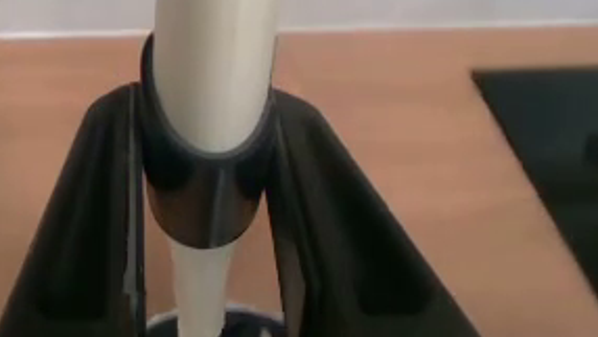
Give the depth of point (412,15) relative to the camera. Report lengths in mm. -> Approx. 776 millimeters
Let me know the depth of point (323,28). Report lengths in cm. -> Approx. 75.2 centimeters
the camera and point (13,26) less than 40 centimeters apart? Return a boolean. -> False
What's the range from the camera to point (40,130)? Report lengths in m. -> Approx. 0.607 meters
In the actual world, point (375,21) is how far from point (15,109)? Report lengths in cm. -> Approx. 39.6 centimeters
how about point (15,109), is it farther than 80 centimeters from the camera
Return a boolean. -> False
